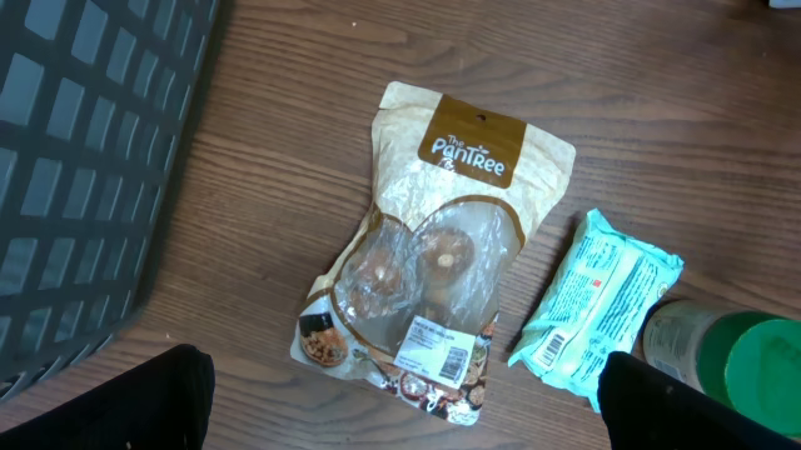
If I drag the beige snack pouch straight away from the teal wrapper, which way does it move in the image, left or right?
left
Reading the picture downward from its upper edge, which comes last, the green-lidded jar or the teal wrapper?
the green-lidded jar
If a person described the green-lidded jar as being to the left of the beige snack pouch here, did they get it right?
no
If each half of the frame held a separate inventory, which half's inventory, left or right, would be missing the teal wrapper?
left
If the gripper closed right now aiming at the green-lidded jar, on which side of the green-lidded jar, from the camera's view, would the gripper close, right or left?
left
